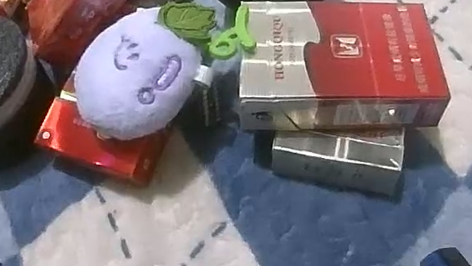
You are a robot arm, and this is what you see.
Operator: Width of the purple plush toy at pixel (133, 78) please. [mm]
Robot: ~57mm
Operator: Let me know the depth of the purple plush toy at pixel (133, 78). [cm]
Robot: ~23.0cm
